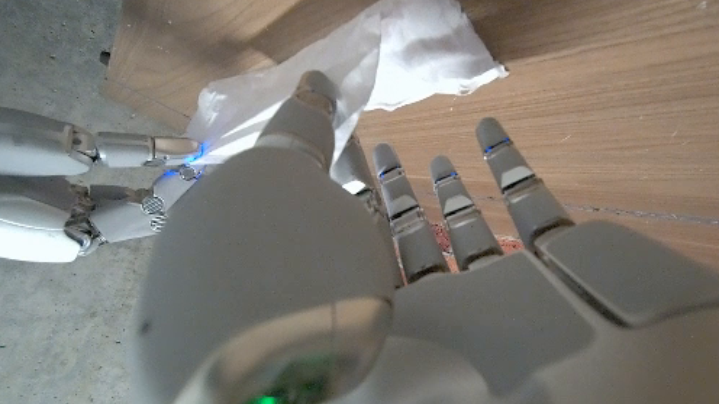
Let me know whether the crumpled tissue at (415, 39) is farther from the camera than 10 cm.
Yep.

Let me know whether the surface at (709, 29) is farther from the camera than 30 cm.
Nope.

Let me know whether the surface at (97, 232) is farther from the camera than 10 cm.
Yep.

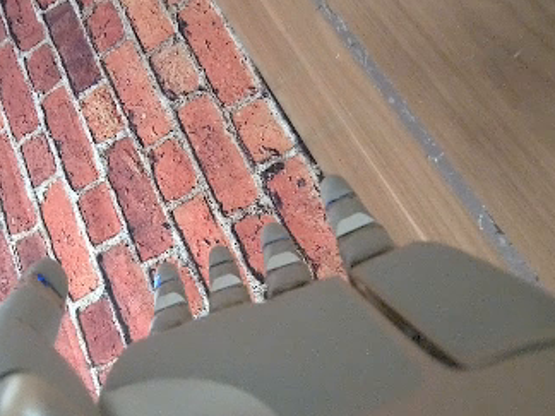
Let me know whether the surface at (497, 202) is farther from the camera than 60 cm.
Nope.

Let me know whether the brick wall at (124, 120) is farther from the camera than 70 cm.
Nope.

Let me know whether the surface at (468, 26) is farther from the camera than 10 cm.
Yep.

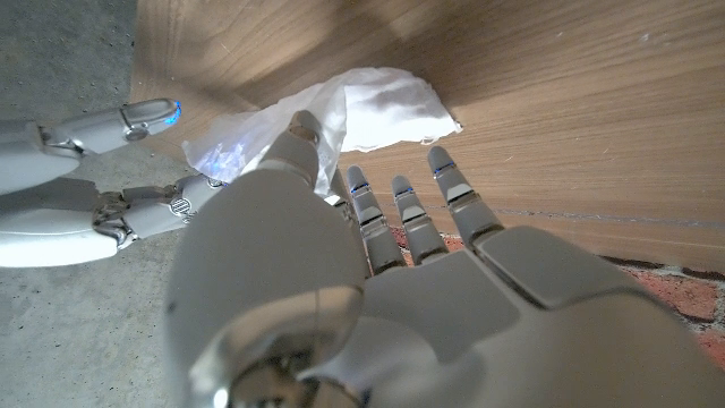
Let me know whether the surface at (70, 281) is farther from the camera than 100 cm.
Nope.

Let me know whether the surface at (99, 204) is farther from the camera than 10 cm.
Yep.

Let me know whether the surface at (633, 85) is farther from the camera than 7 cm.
Yep.

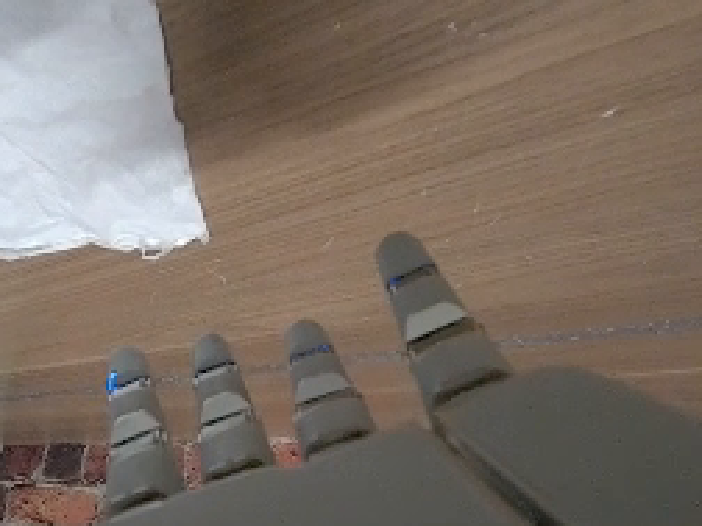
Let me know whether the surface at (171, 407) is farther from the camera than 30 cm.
Yep.

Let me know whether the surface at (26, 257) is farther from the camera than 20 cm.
Yep.

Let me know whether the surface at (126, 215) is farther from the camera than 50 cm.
Nope.

